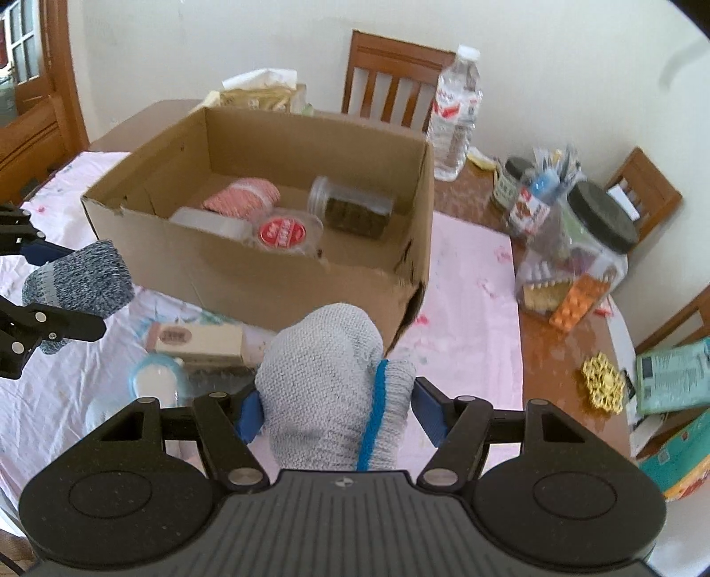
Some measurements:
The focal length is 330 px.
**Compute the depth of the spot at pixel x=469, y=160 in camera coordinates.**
56.1 cm

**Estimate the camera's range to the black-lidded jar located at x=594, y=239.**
24.3 cm

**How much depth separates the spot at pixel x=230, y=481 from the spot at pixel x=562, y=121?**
90.5 cm

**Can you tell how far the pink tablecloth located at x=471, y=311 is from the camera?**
32.7 cm

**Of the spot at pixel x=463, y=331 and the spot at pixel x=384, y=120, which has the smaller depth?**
the spot at pixel x=463, y=331

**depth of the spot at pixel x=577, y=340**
32.8 cm

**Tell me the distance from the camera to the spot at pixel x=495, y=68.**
90.2 cm

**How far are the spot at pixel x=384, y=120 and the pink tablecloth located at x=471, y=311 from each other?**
110.1 cm

